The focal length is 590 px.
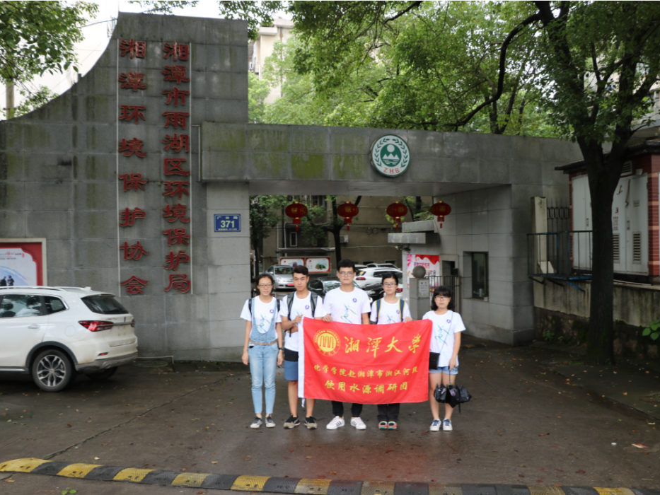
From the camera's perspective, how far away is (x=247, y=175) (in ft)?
37.5

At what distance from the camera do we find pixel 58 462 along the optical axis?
224 inches

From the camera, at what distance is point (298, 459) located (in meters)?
5.81

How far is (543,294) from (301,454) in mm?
8776

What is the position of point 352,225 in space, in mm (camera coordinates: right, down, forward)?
(1759, -1734, 45923)

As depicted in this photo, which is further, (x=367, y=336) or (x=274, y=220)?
(x=274, y=220)

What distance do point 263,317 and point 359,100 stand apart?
19.7 metres

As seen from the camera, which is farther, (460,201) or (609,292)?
(460,201)

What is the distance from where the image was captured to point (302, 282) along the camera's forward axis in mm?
6892

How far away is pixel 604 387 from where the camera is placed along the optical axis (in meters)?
9.04

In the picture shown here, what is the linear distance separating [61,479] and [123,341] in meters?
3.89

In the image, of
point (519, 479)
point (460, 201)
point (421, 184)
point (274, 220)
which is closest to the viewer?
point (519, 479)

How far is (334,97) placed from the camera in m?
25.8

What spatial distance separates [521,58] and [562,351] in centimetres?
632

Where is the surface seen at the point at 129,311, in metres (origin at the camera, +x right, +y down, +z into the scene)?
(-3.84, 1.22, 11.25)

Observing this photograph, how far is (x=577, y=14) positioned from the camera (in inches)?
384

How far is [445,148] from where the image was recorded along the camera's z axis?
1258 cm

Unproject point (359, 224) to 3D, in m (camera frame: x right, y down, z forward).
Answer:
(2.28, -1.81, 46.36)

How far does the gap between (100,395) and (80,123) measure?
5.31 meters

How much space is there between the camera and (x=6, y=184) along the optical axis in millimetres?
10794

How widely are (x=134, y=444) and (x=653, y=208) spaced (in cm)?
956

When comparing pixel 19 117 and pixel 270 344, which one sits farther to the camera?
pixel 19 117

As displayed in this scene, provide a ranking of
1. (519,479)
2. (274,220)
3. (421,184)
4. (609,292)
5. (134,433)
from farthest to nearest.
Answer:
(274,220) > (421,184) > (609,292) > (134,433) > (519,479)
